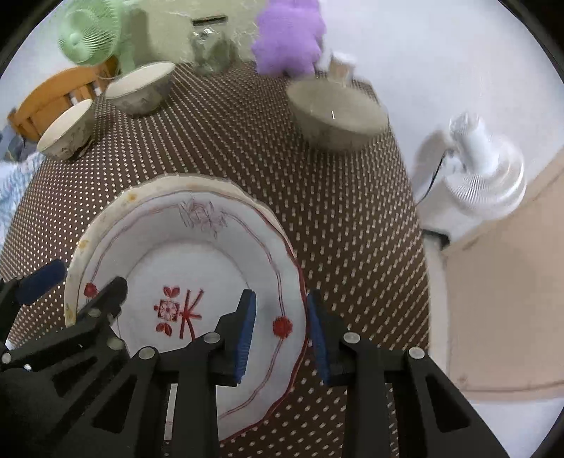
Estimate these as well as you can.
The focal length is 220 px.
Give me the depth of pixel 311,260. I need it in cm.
19.6
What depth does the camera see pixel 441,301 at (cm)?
94.0
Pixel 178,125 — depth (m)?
0.260
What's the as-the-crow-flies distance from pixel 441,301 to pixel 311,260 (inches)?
46.9
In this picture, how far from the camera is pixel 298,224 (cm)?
21.0
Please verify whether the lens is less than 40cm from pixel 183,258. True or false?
true
